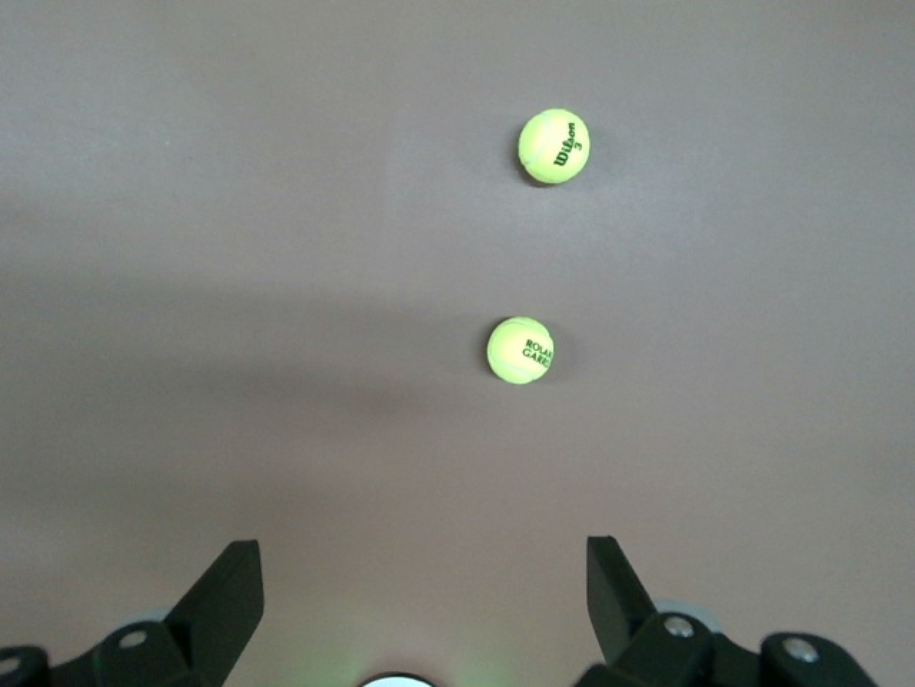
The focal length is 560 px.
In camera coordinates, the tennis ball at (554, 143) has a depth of 512 mm.
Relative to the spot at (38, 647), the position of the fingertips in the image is higher.
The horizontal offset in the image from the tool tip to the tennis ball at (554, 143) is 101 mm to the right.
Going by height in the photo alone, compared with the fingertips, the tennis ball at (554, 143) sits higher.
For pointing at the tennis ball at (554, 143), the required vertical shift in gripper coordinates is up.
